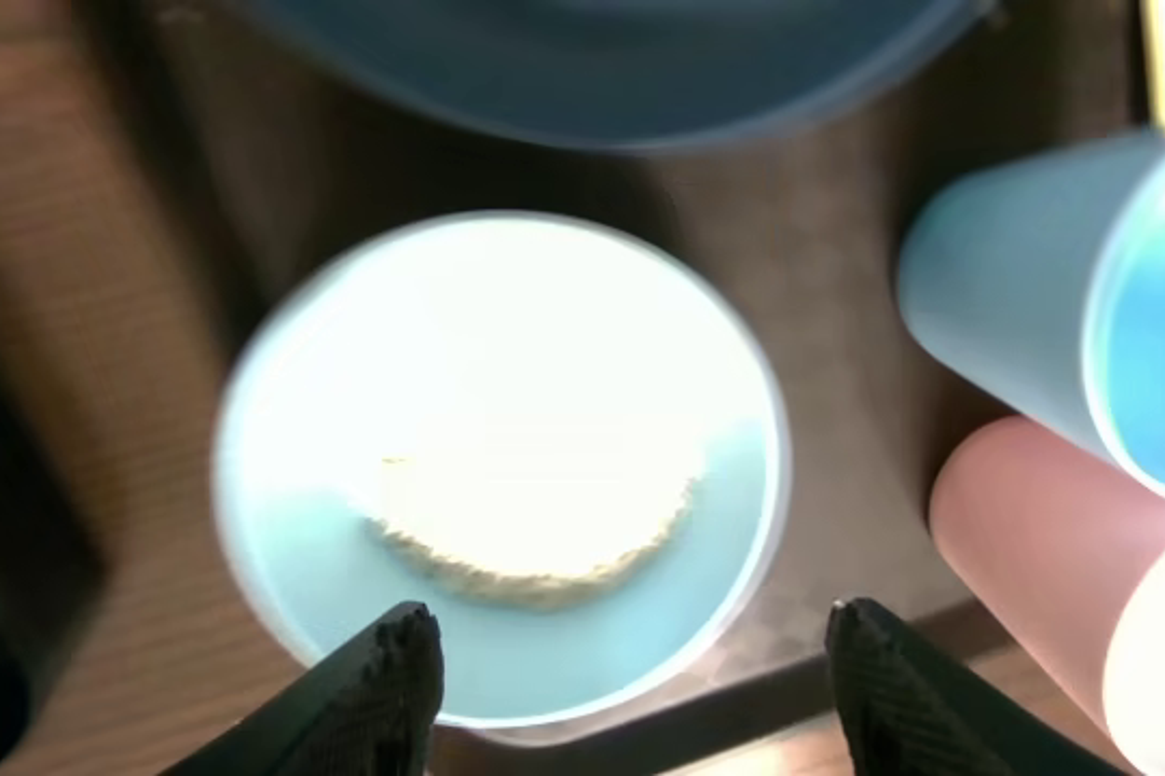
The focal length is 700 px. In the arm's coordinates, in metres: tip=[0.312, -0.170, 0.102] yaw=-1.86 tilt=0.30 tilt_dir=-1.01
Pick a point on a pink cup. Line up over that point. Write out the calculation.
Pink cup: pixel (1148, 591)
Going straight down, the gripper lands at: (551, 429)
Gap right in the image: about 0.122 m
Gap up in the image: about -0.020 m
Image right, in the arm's axes = (cos(yaw), sin(yaw)) = (cos(-1.86), sin(-1.86)) = (-0.285, -0.958)
Image up, in the arm's axes = (-sin(yaw), cos(yaw)) = (0.958, -0.285)
Move = gap right * image right + gap up * image up = 0.122 * (-0.285, -0.958) + (-0.020) * (0.958, -0.285) = (-0.054, -0.111) m
Goal = tip + move = (0.312, -0.170) + (-0.054, -0.111) = (0.258, -0.281) m
Distance to move = sqrt((-0.054)^2 + (-0.111)^2) = 0.123 m
Lined up to begin with (within 0.02 m)? 0.123 >= 0.02, so no
